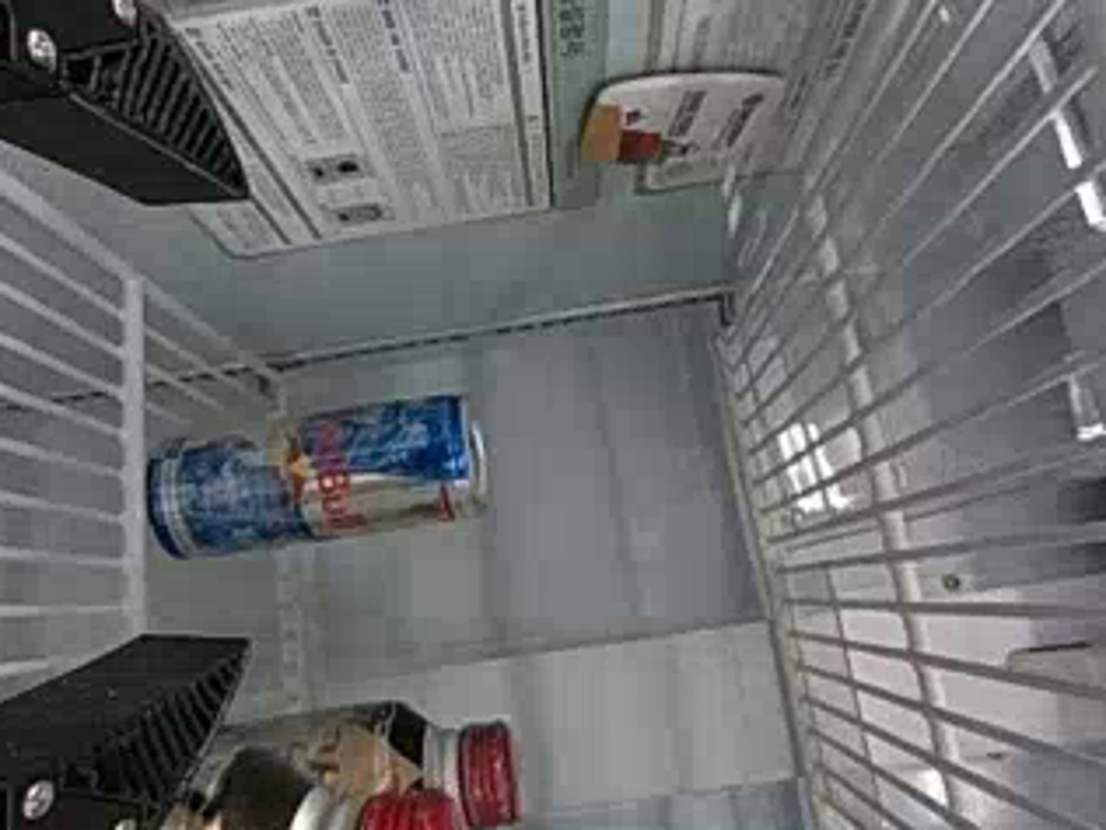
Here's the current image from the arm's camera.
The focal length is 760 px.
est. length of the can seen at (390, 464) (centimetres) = 7.2
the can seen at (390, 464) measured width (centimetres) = 4.9
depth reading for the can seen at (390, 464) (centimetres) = 29.4
